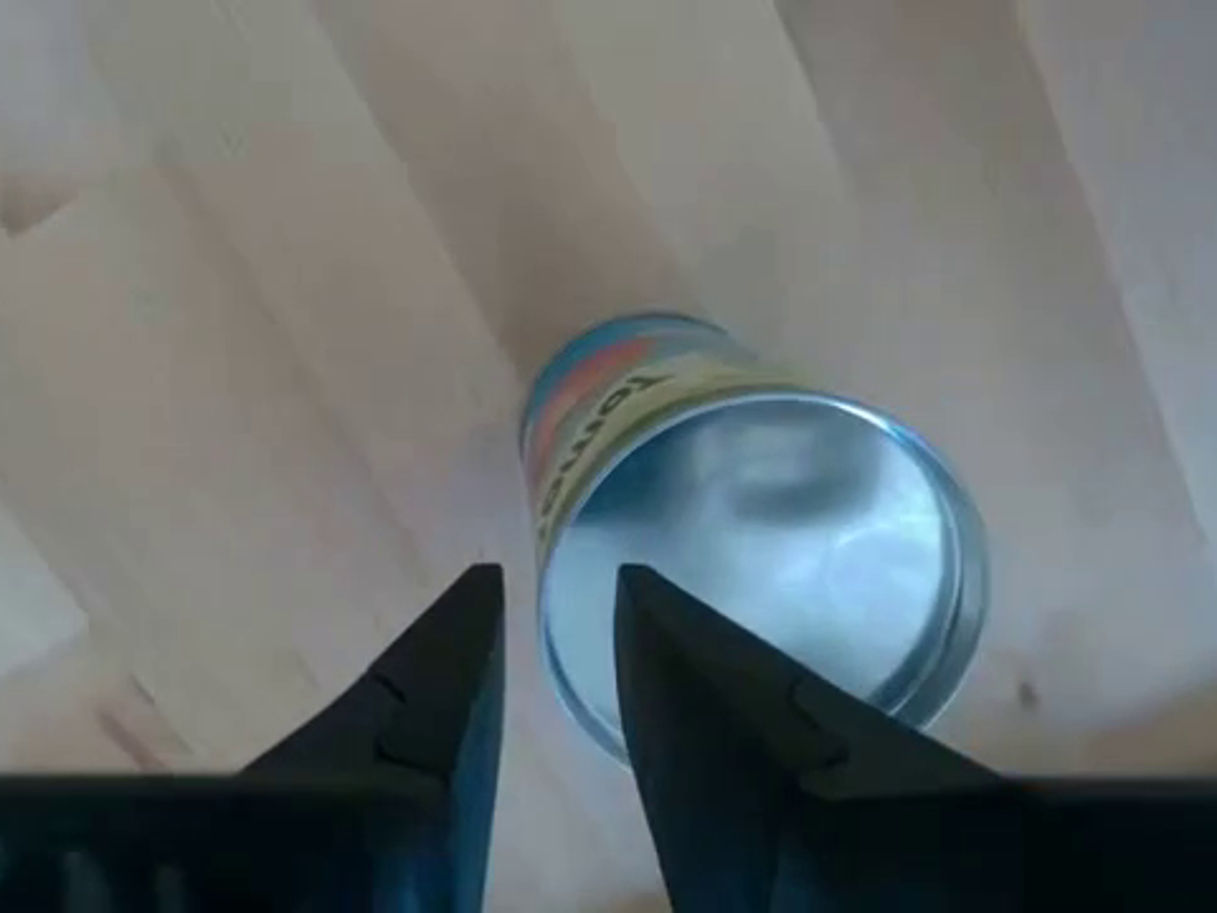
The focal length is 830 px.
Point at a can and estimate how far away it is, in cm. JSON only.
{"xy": [716, 472], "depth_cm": 12.8}
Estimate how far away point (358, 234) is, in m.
0.202
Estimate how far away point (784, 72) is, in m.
0.188
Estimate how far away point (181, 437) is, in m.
0.218
